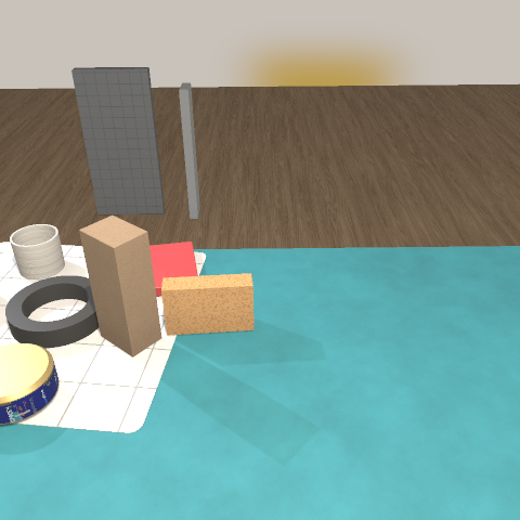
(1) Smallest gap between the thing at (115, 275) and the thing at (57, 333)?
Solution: about 14 mm
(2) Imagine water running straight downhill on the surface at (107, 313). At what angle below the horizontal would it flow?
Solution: about 90°
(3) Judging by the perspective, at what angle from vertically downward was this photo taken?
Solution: about 58°
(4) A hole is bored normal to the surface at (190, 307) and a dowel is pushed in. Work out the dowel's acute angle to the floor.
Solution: about 0°
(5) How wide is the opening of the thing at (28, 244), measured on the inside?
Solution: about 55 mm
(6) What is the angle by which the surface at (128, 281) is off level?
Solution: about 90°
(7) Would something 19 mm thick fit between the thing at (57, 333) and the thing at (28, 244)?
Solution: yes
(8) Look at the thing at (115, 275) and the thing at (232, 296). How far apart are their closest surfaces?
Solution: about 7 mm
